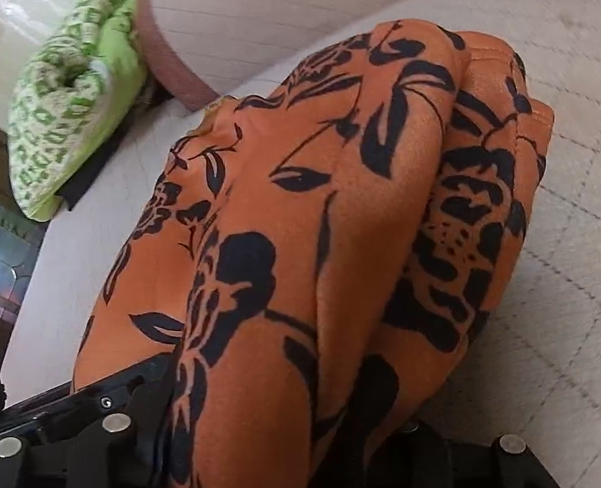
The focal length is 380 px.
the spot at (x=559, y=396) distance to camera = 0.115 metres
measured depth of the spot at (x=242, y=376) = 0.065 metres
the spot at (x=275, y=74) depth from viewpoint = 0.426 metres
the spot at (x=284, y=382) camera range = 0.065 metres
